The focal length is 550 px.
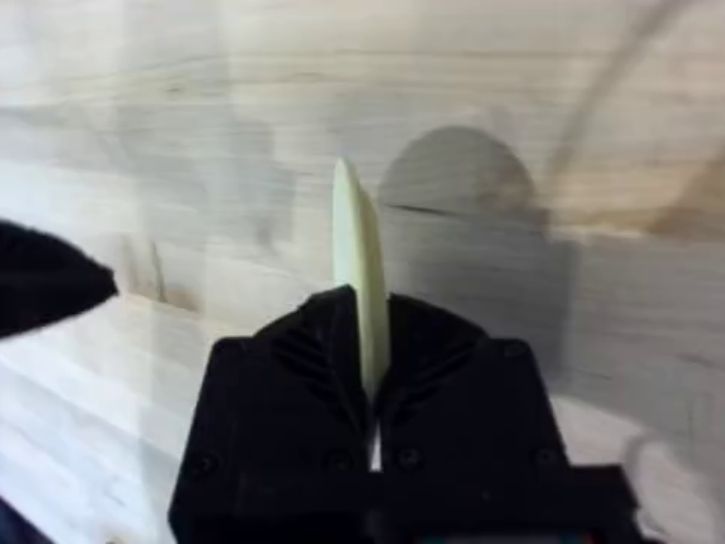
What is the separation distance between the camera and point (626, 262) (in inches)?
8.30

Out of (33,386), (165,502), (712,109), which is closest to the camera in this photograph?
(712,109)

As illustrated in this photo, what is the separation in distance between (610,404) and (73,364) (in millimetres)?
470

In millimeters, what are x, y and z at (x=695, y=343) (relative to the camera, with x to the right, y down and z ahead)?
(124, 27, 205)

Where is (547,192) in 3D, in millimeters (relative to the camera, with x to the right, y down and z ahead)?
(74, -32, 220)

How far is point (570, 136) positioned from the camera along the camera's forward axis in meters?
0.209

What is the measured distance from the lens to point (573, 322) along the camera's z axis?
9.05 inches

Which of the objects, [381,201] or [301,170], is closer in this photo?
[381,201]

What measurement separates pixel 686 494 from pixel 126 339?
0.392m

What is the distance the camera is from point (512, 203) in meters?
0.230

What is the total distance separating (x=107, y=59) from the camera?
0.361 metres

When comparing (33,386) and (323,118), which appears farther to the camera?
(33,386)

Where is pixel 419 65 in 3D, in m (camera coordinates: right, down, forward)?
(0.024, -0.089, 0.236)

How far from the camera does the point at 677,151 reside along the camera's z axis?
19.0cm

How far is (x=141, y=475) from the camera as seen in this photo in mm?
493

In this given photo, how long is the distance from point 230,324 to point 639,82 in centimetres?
27.1

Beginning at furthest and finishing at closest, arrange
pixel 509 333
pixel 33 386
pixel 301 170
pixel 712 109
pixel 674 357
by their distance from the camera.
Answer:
pixel 33 386 > pixel 301 170 > pixel 509 333 > pixel 674 357 > pixel 712 109

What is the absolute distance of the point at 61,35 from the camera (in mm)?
384

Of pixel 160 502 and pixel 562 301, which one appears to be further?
pixel 160 502

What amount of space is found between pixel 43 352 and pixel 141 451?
158mm

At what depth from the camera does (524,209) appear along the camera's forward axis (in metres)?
0.228

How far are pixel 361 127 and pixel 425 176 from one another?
4.0 cm

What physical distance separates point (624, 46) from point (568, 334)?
11.3cm
